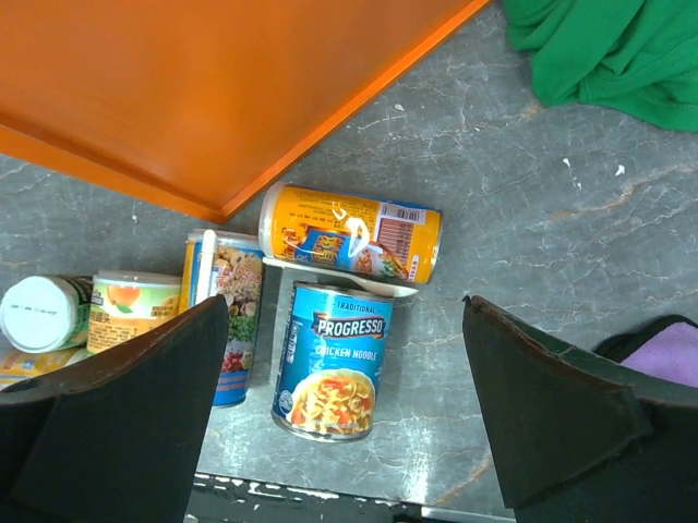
what sideways move puts the gripper in line with the orange-yellow can located at (351, 234), in inches?
From here, 0.2 inches right.
Am I, at my fingertips, closer than 10 inches to the blue soup can located at (333, 360)? Write 1 for yes and 0 for no.
1
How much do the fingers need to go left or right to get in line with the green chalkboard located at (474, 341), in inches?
I'd need a view that shows the green chalkboard, and this one doesn't.
